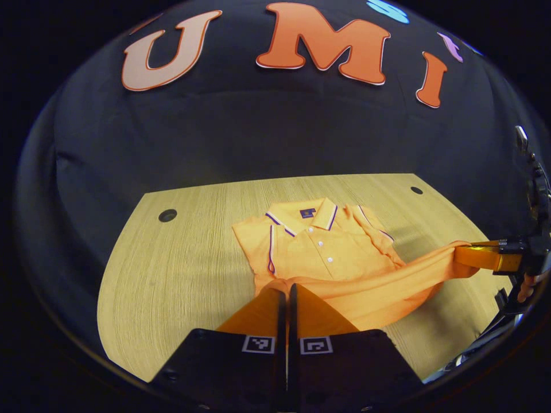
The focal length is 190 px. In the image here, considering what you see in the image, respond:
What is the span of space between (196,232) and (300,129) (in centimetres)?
41.5

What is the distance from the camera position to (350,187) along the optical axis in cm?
56.1

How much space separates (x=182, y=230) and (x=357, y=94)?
63.0 centimetres

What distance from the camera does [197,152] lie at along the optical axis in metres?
0.487

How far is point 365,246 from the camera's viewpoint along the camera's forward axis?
346mm

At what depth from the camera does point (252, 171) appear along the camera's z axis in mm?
568

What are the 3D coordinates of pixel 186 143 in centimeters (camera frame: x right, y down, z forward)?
(-25.7, -20.5, 45.7)

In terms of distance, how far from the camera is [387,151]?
1.832 feet

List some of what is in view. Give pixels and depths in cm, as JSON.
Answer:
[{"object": "pale wood-grain table", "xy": [178, 276], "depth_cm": 29.8}]

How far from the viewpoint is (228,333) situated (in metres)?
0.067

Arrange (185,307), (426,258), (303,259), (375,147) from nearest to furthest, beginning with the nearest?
1. (426,258)
2. (185,307)
3. (303,259)
4. (375,147)

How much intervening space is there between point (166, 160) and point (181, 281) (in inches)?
15.93

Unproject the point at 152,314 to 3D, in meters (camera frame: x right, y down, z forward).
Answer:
(-0.226, 0.216, 0.217)

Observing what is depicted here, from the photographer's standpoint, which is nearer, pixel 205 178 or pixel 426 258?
pixel 426 258

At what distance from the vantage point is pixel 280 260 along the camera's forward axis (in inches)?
12.83

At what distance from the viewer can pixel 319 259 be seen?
327 millimetres

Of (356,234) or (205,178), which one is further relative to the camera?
(205,178)

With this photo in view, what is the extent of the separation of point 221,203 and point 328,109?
427 mm
